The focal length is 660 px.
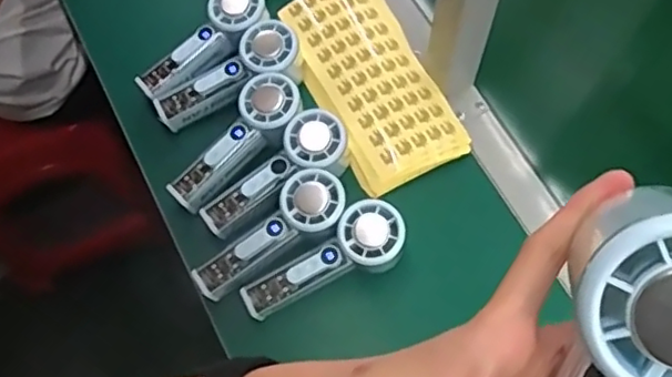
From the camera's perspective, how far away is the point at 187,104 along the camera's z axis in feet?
2.13

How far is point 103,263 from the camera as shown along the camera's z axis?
130.5 centimetres

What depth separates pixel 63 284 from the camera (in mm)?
1304

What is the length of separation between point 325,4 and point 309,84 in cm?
9.0

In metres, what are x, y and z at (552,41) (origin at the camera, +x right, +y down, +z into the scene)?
(0.542, -0.367, 1.639)

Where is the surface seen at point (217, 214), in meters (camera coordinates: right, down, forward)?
(-0.109, 0.024, 0.606)

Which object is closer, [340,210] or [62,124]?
[340,210]

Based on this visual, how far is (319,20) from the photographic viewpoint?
2.271 feet

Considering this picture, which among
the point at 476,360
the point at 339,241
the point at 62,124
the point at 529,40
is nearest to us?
the point at 476,360

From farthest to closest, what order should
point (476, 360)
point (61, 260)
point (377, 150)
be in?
point (61, 260) > point (377, 150) > point (476, 360)

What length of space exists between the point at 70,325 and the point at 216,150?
88.9 centimetres

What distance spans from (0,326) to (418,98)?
1057 millimetres

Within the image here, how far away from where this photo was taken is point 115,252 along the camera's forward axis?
1302mm

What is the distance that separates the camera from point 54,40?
34.18 inches

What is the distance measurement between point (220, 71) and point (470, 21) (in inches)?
9.68

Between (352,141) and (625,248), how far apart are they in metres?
0.47

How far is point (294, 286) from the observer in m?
0.57

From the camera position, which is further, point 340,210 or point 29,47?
point 29,47

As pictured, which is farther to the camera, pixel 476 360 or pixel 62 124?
pixel 62 124

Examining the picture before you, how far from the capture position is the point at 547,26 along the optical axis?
1.63 metres

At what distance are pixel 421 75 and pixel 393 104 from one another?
5.0cm

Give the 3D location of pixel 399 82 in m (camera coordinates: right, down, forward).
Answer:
(0.064, -0.107, 0.662)

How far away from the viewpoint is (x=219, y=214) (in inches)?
23.83
